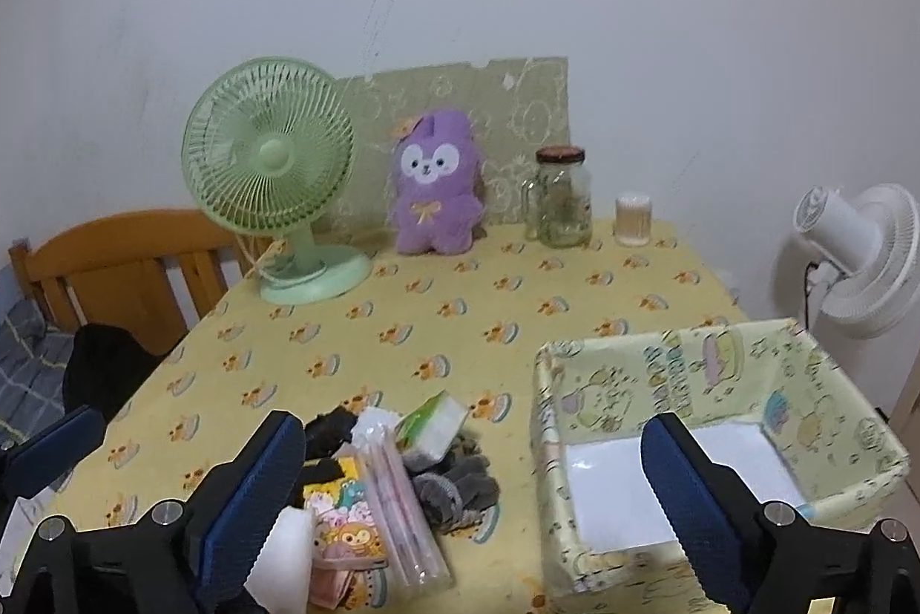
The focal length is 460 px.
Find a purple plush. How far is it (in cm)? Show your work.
Pixel: (436, 161)
Opposite edges: (394, 180), (475, 183)
Size in pixels = sqrt((475 - 394)^2 + (183 - 180)^2) = 81 px
True size: about 12.3 cm
Distance from the camera = focal length * true size / size in pixels = 460 * 12.3 / 81 = 69.9 cm
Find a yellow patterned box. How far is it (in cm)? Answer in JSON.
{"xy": [762, 372], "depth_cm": 28.1}
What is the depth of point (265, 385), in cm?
43.1
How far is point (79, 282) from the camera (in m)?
0.854
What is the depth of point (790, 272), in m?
0.779
